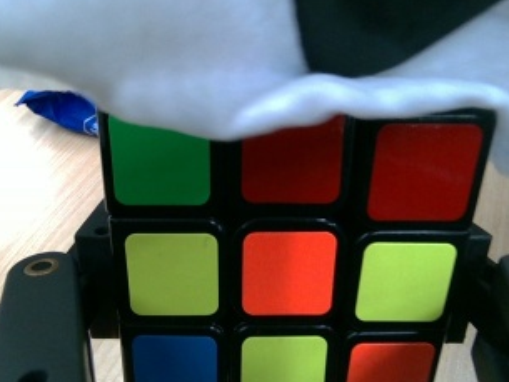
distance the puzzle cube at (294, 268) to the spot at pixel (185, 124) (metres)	0.033
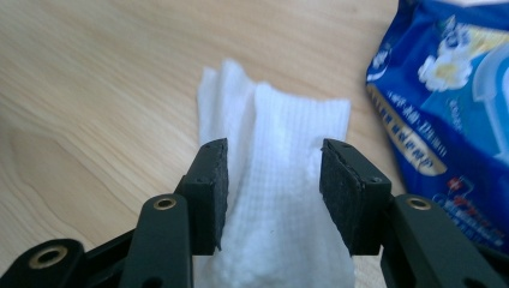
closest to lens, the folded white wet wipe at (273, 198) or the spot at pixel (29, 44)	folded white wet wipe at (273, 198)
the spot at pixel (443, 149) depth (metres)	0.114
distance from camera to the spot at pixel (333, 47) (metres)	0.183
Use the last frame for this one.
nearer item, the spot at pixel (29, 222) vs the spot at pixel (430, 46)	spot at pixel (29, 222)
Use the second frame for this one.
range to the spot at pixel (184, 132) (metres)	0.142
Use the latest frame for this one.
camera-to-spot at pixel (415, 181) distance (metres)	0.123
